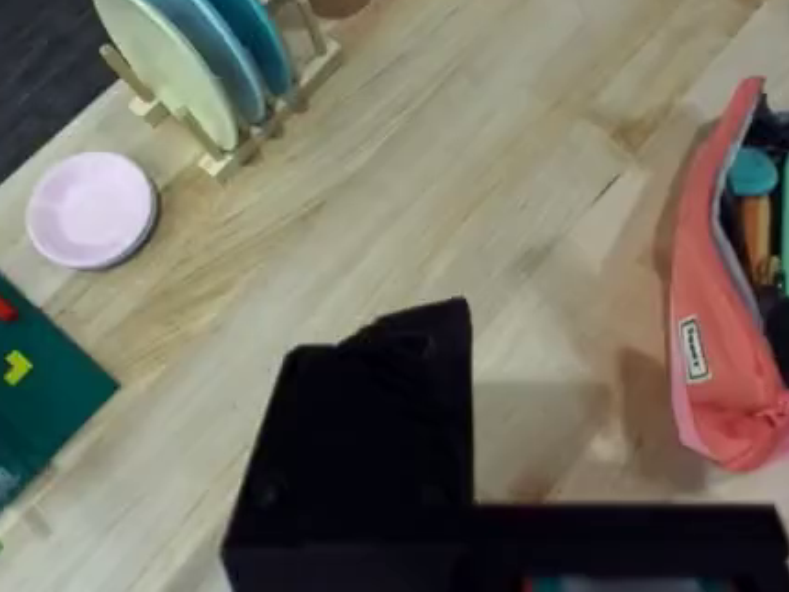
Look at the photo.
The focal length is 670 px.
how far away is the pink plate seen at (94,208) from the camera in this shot Approximately 43.7 cm.
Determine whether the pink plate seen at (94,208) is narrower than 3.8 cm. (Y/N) N
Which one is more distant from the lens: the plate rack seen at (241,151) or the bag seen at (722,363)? The plate rack, by depth.
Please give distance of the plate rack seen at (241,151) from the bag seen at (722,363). It comes to 32.6 cm.
